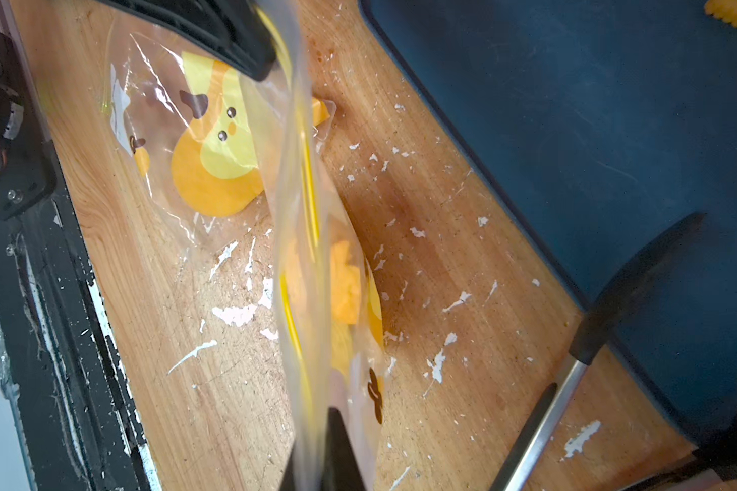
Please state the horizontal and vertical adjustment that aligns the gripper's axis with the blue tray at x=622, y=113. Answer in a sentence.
To center the blue tray at x=622, y=113 on the tool axis, the gripper moves 198 mm to the right and 55 mm up.
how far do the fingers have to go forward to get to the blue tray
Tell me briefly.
Estimated 173 mm.
